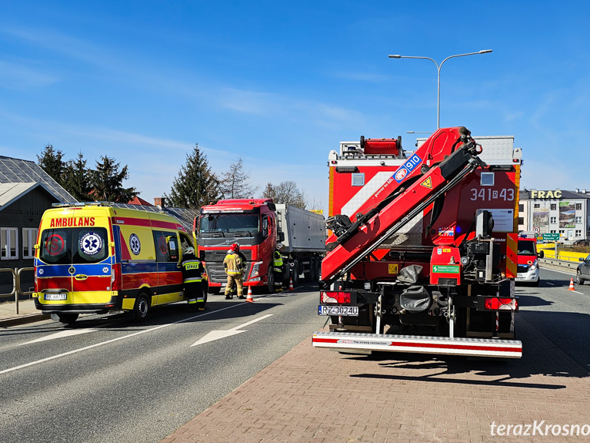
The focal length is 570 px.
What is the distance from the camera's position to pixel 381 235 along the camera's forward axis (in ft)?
24.3

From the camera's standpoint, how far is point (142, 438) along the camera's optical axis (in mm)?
4907

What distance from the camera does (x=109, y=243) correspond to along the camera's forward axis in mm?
11391

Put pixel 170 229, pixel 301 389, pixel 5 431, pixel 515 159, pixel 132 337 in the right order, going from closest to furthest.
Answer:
pixel 5 431 < pixel 301 389 < pixel 515 159 < pixel 132 337 < pixel 170 229

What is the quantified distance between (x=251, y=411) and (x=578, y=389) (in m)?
3.96

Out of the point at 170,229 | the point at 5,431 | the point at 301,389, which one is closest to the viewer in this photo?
the point at 5,431

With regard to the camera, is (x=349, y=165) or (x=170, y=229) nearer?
(x=349, y=165)

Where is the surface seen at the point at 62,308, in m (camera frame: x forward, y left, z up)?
(11.49, 4.72, -1.77)

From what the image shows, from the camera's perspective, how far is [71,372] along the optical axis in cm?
753

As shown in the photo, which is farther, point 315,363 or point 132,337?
point 132,337

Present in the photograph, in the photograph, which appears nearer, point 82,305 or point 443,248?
point 443,248

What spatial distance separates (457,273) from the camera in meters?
7.15

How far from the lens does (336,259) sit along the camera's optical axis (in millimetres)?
7615

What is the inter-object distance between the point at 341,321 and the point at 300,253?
16978mm

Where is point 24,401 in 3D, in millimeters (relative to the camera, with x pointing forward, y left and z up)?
(6117, 2931, -1949)

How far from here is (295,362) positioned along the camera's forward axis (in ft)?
26.6

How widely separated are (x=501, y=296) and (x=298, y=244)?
56.3ft

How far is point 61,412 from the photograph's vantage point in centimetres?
568

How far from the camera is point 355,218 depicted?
8.29 meters

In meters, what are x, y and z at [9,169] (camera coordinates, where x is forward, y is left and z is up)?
(34.09, 17.23, 3.16)

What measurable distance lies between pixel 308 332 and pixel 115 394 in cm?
510

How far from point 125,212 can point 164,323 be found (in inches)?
100

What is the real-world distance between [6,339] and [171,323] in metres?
3.19
